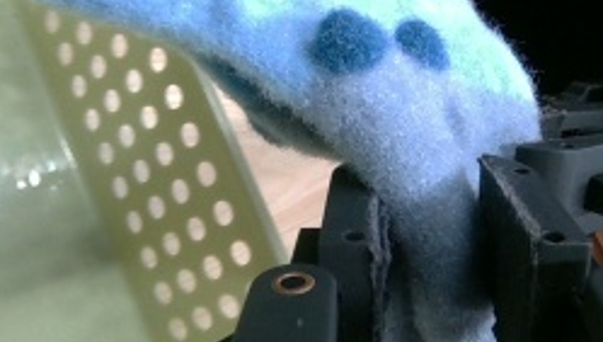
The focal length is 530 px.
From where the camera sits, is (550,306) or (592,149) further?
(592,149)

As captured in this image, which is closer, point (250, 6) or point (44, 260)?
point (250, 6)

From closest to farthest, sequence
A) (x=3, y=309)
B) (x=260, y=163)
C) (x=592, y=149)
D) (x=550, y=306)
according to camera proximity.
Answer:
(x=550, y=306)
(x=592, y=149)
(x=3, y=309)
(x=260, y=163)

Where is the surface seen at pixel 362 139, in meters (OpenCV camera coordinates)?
(0.010, -0.005, 0.082)

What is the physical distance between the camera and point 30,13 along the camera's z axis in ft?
0.811

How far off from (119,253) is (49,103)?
0.234 ft

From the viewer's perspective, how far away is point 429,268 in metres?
0.082

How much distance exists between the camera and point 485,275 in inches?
3.31

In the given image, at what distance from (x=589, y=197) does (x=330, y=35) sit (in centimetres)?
7.9

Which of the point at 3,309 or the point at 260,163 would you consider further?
the point at 260,163

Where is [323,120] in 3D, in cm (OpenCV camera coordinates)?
(0.4, -0.8, 8.5)

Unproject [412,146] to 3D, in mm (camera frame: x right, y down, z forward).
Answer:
(18, -4, 82)

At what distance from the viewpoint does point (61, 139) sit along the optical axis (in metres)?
0.238

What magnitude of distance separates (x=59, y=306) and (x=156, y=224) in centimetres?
4.6

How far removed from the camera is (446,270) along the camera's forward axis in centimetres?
8.2

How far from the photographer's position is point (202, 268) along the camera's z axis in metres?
0.199

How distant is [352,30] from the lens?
0.085 m

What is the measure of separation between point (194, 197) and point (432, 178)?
5.12 inches

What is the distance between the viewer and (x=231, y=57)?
0.090m

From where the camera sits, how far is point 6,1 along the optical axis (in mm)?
247

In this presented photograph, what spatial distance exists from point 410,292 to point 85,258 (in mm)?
173

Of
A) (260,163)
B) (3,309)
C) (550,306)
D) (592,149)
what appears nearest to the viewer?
(550,306)
